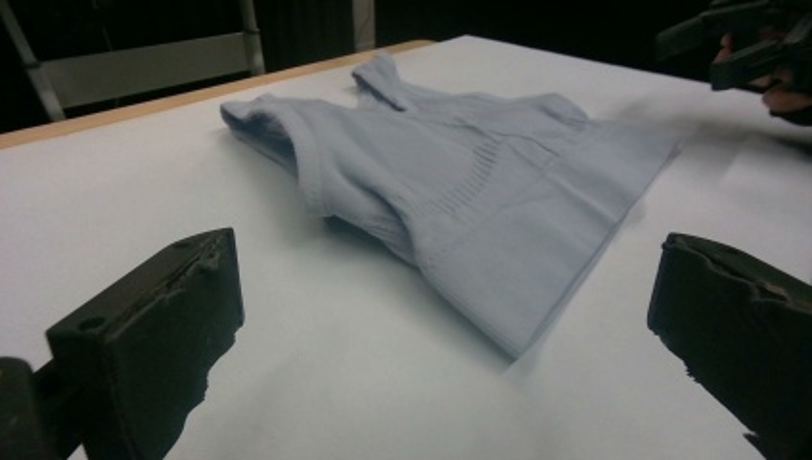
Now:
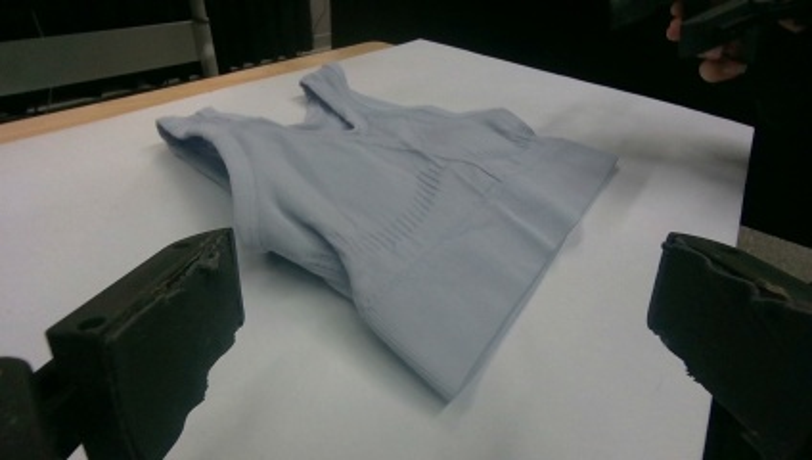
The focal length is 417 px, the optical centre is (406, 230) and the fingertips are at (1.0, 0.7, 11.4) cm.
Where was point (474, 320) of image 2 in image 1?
[537, 285]
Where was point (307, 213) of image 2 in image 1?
[369, 178]
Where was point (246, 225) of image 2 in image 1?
[310, 188]
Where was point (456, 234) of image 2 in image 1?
[515, 205]
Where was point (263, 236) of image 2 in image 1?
[326, 199]
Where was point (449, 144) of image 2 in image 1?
[503, 122]
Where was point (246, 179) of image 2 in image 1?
[309, 147]
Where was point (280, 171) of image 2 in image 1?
[341, 141]
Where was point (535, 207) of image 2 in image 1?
[595, 182]
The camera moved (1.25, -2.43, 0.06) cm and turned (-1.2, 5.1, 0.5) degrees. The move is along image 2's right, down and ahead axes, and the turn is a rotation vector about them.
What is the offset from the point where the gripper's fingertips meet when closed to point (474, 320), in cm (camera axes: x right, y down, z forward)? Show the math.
Match in image 1: (537, 285)
Lens distortion: small
Corrected for the turn = (537, 285) rotated by (1.2, -5.1, -0.5) degrees = (497, 274)
Shift in y = 274 - 320 = -46 px
Pixels from centre = 274 - 230 = 44 px
Depth = (focal length * move down - pixels from centre * move ahead) / shift = (417 * (-2.43) - 44 * 0.06) / (-46) = (-1013.31 - 2.64) / (-46) = -1015.95 / (-46) = 22.1 cm
Right of the camera = (x - centre x) * depth / focal length = (474 - 406) * 22.1 / 417 = 3.6 cm
Down from the camera = (y - centre y) * depth / focal length = (320 - 230) * 22.1 / 417 = 4.8 cm
Offset = (right, down, depth) - fingertips = (3.6, 4.8, 22.1) - (1.0, 0.7, 11.4) = (2.6, 4.1, 10.7) cm
Is that point where the fingertips would close? no
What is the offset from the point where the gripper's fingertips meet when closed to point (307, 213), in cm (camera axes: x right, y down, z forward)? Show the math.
Match in image 1: (369, 178)
Lens distortion: small
Corrected for the turn = (369, 178) rotated by (1.2, -5.1, -0.5) degrees = (331, 169)
Shift in y = 169 - 213 = -44 px
Pixels from centre = 169 - 230 = -61 px
Depth = (focal length * move down - pixels from centre * move ahead) / shift = (417 * (-2.43) - (-61) * 0.06) / (-44) = (-1013.31 - (-3.66)) / (-44) = -1009.65 / (-44) = 22.9 cm
Right of the camera = (x - centre x) * depth / focal length = (307 - 406) * 22.9 / 417 = -5.4 cm
Down from the camera = (y - centre y) * depth / focal length = (213 - 230) * 22.9 / 417 = -0.9 cm
Offset = (right, down, depth) - fingertips = (-5.4, -0.9, 22.9) - (1.0, 0.7, 11.4) = (-6.4, -1.6, 11.5) cm
Is that point where the fingertips would close? no
